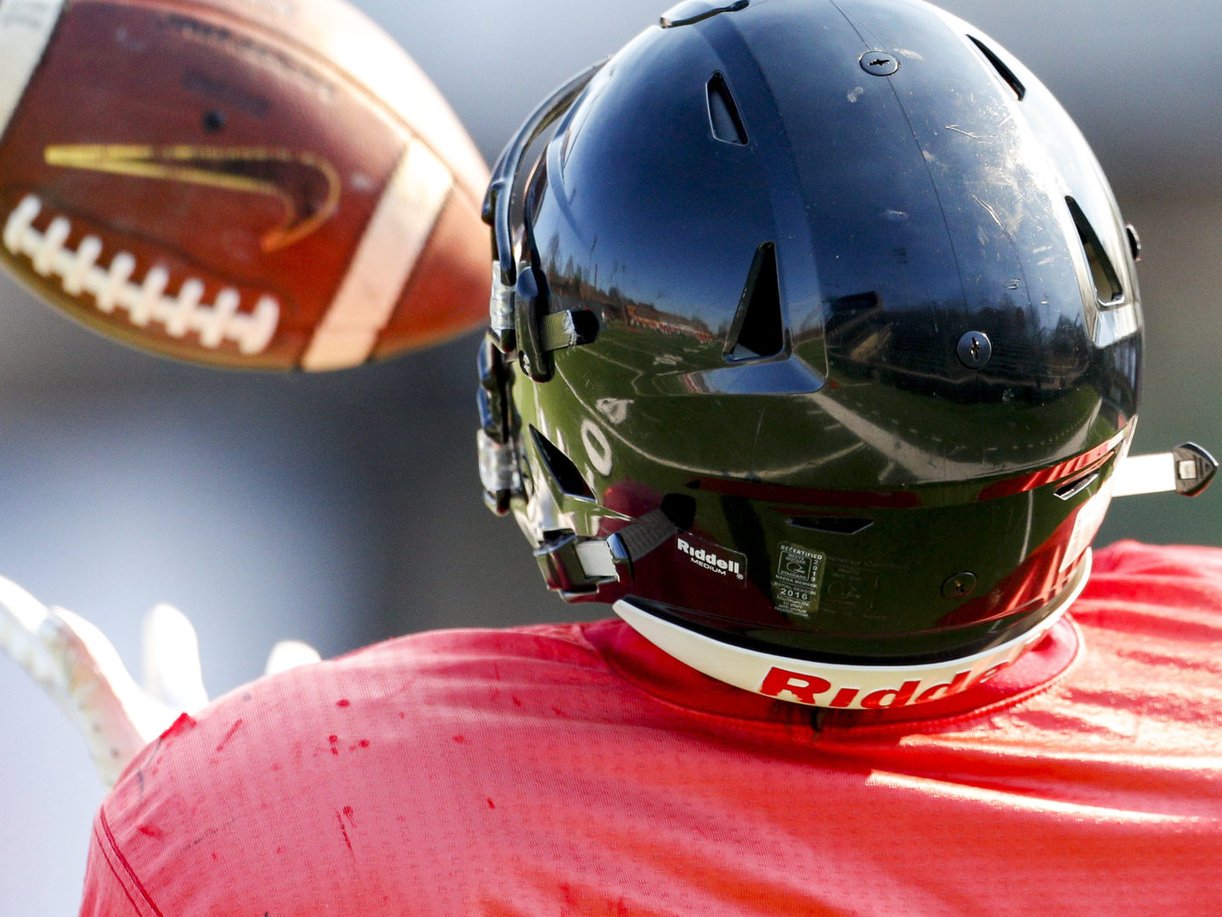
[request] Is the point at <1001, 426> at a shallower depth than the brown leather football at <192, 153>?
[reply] yes
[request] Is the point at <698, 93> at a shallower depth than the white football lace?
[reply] yes
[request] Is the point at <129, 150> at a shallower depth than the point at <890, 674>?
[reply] no
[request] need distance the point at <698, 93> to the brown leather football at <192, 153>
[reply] Somewhere around 34.6 cm.
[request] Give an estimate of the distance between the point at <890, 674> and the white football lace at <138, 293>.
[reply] They're about 41.7 cm apart.
